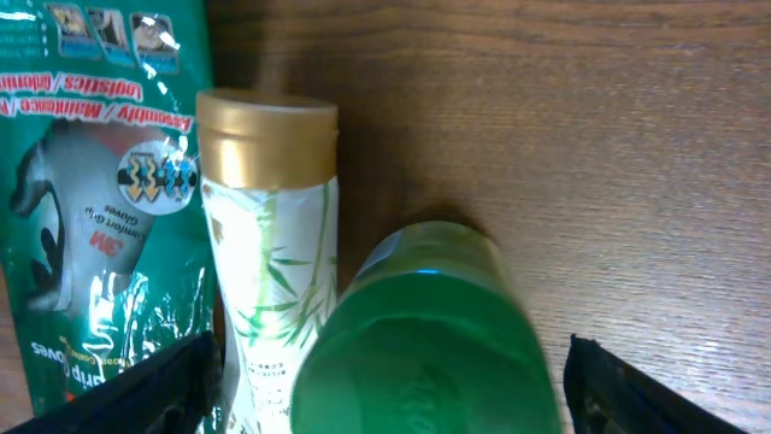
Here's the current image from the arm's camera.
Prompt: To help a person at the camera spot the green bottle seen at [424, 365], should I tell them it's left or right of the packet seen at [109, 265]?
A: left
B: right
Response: B

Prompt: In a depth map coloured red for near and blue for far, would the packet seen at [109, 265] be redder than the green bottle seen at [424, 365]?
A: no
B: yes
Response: A

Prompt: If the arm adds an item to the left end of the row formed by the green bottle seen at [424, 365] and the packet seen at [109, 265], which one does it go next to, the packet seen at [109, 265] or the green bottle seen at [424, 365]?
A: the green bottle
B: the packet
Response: B

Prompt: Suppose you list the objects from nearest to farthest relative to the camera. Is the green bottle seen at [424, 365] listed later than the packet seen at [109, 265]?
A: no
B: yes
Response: A

